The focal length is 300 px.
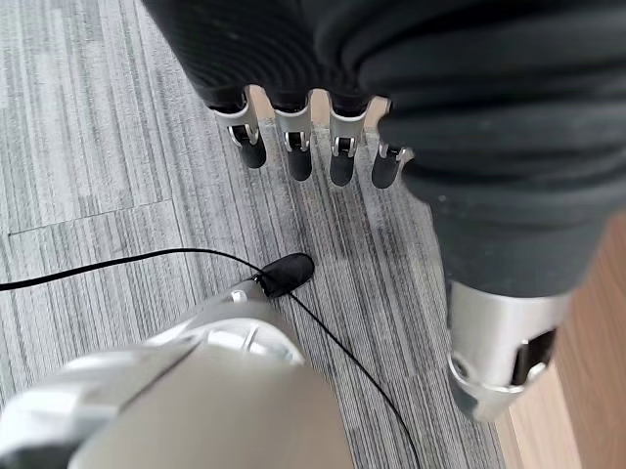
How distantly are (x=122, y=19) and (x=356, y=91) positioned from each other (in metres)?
0.792

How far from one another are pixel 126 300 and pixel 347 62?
638 millimetres

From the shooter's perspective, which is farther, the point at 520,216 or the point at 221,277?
the point at 221,277

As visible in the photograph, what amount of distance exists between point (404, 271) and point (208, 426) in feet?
1.706

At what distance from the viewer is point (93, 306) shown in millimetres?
567

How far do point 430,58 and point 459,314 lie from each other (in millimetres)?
55

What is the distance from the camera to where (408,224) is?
615mm

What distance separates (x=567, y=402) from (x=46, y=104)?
1095 millimetres

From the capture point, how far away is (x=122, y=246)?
0.580 m

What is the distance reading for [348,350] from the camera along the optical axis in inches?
22.99

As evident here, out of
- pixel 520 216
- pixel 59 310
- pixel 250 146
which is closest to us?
pixel 520 216

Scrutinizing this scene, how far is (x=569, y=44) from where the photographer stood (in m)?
0.041

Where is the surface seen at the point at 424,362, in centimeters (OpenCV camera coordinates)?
(20.2, 21.4, 58.8)

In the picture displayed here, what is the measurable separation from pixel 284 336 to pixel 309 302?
35.6 centimetres

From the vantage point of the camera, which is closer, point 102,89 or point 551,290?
point 551,290

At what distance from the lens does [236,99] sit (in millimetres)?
121

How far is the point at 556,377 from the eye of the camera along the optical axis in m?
0.518

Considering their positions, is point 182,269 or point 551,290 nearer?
point 551,290

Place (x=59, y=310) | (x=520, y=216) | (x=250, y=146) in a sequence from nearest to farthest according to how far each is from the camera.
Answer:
(x=520, y=216)
(x=250, y=146)
(x=59, y=310)

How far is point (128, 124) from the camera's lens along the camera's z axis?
601 mm

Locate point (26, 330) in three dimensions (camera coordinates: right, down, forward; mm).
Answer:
(-530, 144, 556)

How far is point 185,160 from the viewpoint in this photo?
60.1cm

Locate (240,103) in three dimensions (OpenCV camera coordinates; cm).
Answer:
(-3.3, -6.1, 12.7)
